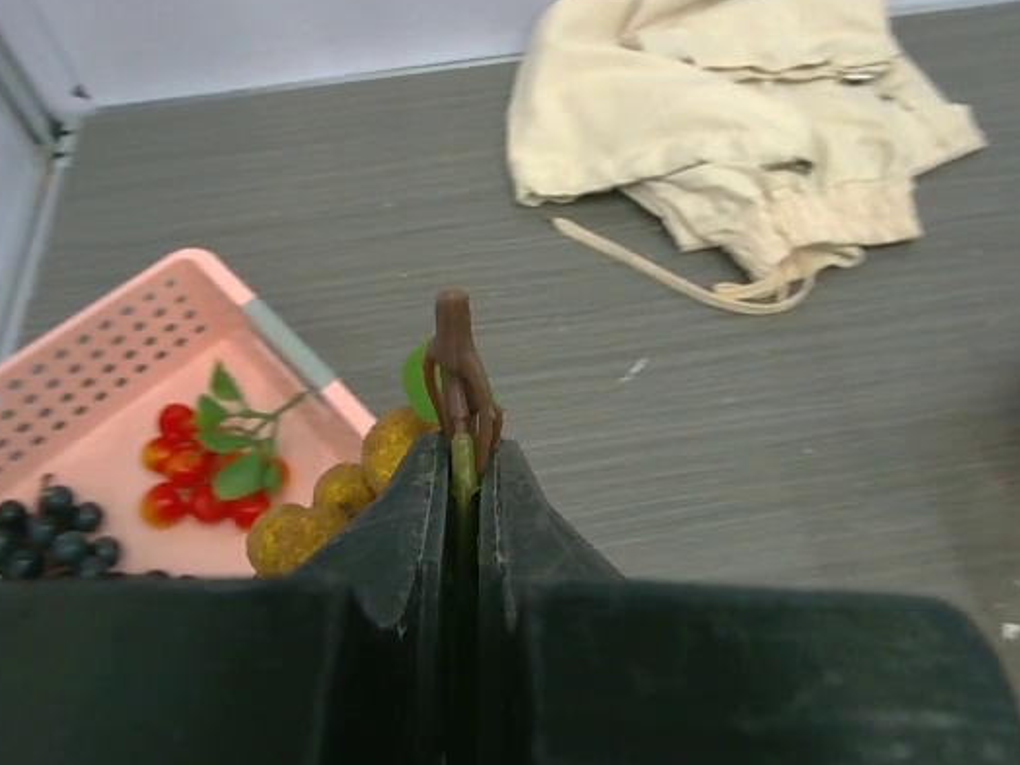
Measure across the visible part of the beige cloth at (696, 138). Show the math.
Actual size ≈ 35.4 cm
Opposite edges: (508, 135), (983, 144)
Size in the image = √((983 − 508)² + (144 − 135)²) = 475 px
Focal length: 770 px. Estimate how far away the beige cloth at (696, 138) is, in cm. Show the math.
Distance from the camera = focal length × actual size ÷ size in the image = 770 × 35.4 ÷ 475 = 57.4 cm
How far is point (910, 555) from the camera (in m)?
0.414
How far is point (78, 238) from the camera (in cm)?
59.2
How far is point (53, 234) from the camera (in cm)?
59.7
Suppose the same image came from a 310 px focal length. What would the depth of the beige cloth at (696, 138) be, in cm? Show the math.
Distance from the camera = focal length × actual size ÷ size in the image = 310 × 35.4 ÷ 475 = 23.1 cm
